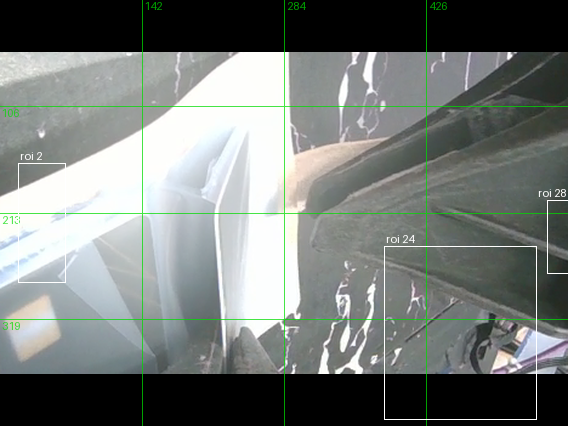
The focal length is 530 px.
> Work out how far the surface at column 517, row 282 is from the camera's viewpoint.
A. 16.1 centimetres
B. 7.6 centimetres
A.
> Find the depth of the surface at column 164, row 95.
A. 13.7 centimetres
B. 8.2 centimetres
A.
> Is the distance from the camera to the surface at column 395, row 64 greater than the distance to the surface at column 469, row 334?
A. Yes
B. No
B.
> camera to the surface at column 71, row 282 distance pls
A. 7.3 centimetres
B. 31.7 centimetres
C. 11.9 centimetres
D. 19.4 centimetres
C.
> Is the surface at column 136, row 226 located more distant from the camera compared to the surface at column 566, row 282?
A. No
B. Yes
A.
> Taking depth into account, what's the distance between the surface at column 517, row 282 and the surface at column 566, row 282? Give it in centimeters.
1.3 centimetres.
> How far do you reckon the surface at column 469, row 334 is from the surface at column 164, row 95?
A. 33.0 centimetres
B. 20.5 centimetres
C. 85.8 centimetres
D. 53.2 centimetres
A.
